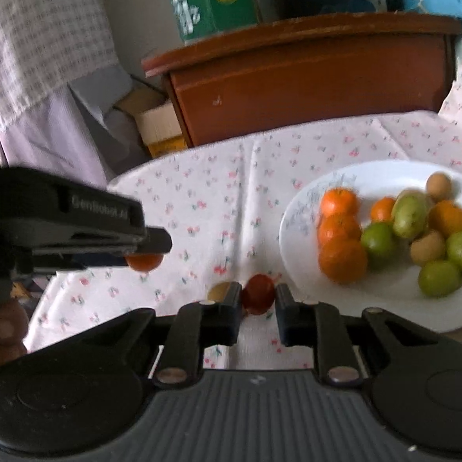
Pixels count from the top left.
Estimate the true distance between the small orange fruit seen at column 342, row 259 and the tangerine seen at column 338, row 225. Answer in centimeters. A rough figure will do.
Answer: 4 cm
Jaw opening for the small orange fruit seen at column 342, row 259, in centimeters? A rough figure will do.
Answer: 3 cm
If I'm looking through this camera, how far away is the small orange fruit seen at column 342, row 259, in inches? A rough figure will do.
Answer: 7 in
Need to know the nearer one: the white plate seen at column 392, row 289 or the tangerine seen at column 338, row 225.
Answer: the white plate
